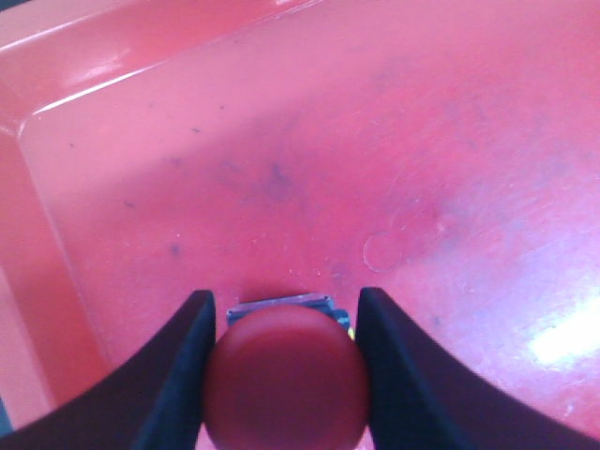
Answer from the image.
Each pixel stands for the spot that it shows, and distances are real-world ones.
How far is pixel (x=166, y=341) away from pixel (x=189, y=228)?
0.110 meters.
Along the viewing direction, how far away is pixel (x=60, y=226)?
0.194 meters.
depth check: pixel (x=189, y=228) beyond pixel (x=374, y=313)? Answer yes or no.
Yes.
Which is at less depth: pixel (x=555, y=348) or pixel (x=166, y=341)?
Pixel (x=166, y=341).
How far back from the lens is pixel (x=158, y=252)?
0.194 meters.
Quick one: depth of pixel (x=322, y=339)?
0.103 meters.
what's the real distance pixel (x=374, y=313) to pixel (x=158, y=252)
0.118 meters.
How long would a straight line from pixel (x=60, y=226) to pixel (x=322, y=339) be?
0.139 meters.
